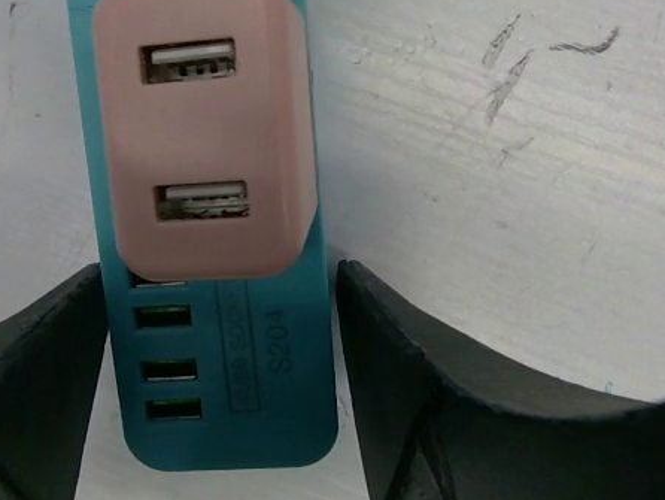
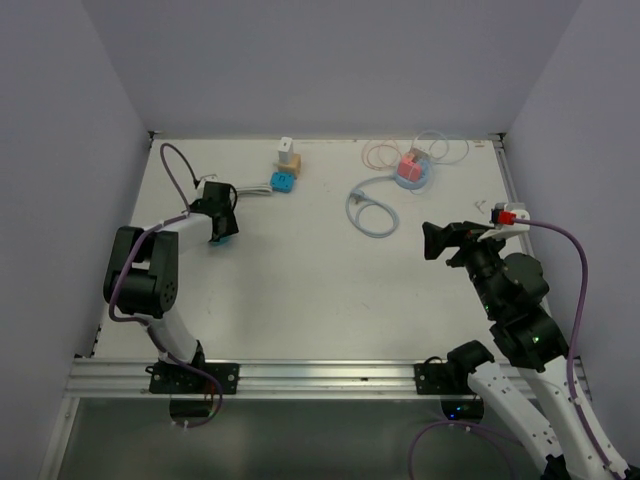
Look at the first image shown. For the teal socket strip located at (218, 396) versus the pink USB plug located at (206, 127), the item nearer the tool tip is the teal socket strip.
